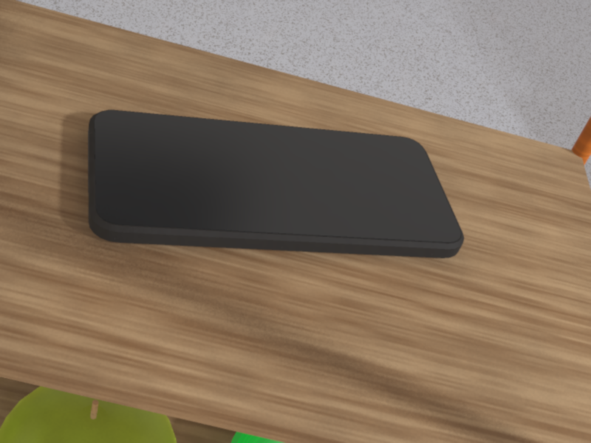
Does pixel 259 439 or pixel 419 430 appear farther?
pixel 259 439

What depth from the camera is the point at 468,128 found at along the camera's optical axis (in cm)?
40.4

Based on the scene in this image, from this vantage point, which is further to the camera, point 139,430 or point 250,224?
point 139,430

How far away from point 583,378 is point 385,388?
0.08 m

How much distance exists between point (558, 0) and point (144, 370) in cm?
262.1

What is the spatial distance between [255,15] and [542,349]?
1878 millimetres

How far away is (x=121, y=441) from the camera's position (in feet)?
1.15

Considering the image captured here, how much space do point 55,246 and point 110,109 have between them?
3.23 inches

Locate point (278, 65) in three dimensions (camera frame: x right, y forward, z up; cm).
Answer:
(-3.8, 194.8, 35.7)

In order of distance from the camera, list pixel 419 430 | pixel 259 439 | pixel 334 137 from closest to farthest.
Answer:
pixel 419 430 < pixel 334 137 < pixel 259 439

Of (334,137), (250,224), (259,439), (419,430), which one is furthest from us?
(259,439)

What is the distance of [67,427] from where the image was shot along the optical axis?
13.71 inches

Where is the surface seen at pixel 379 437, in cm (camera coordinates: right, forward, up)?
(2.6, 26.0, -6.6)

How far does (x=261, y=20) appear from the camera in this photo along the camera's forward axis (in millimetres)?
2081

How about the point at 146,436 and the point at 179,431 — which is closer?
the point at 146,436

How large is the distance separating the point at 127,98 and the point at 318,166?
0.282ft

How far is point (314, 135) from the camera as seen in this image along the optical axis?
1.160 ft

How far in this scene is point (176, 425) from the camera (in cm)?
44.8

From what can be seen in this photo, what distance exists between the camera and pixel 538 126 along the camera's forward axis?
2030 mm

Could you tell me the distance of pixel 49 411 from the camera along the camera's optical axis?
0.35m

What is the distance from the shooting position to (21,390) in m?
0.44

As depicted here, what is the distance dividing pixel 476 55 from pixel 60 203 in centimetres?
204.4

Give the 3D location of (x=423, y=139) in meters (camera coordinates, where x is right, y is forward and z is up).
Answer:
(0.058, 0.387, 0.037)
